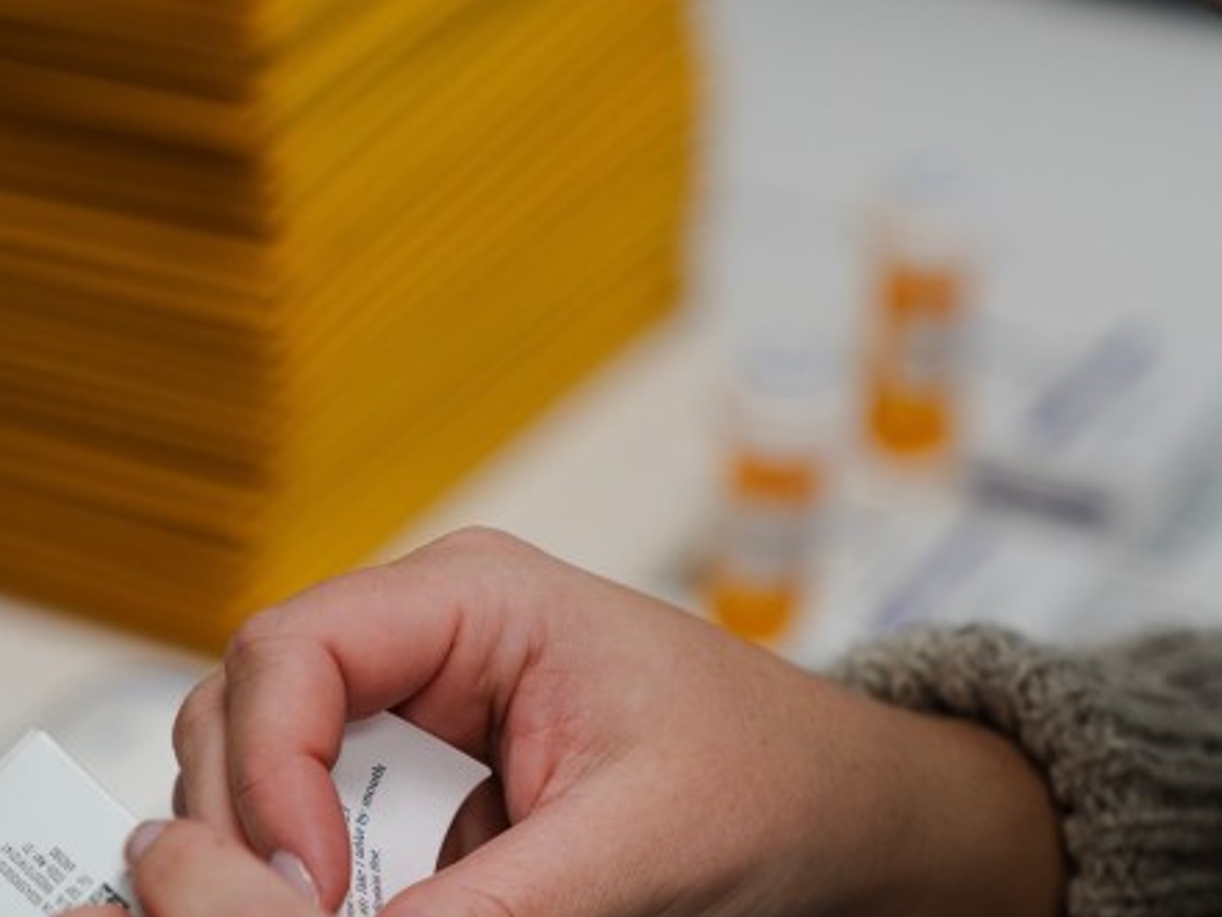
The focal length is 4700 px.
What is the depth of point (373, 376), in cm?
100.0
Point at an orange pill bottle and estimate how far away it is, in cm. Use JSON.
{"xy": [917, 318], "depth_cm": 107.0}
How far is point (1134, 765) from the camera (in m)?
0.74
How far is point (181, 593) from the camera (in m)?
1.00
